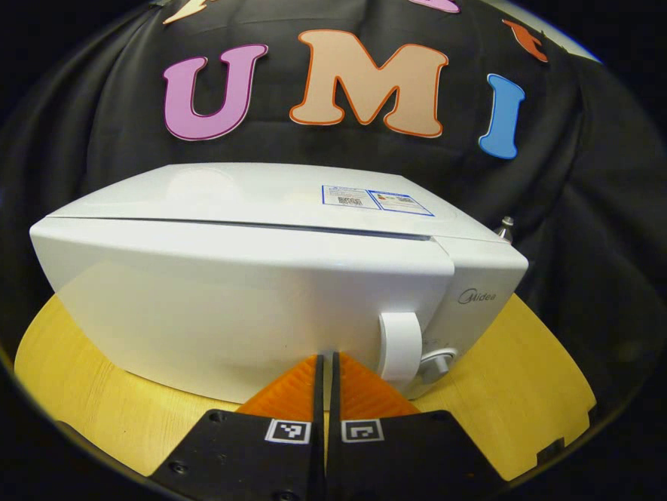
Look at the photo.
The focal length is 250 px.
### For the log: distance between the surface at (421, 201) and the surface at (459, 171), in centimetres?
43.3 cm

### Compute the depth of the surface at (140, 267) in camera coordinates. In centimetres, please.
9.7 cm

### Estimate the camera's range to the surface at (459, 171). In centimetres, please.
52.0 cm

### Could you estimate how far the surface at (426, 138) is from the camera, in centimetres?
47.1 cm

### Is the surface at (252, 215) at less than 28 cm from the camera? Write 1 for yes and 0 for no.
1

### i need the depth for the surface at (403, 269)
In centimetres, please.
10.7 cm

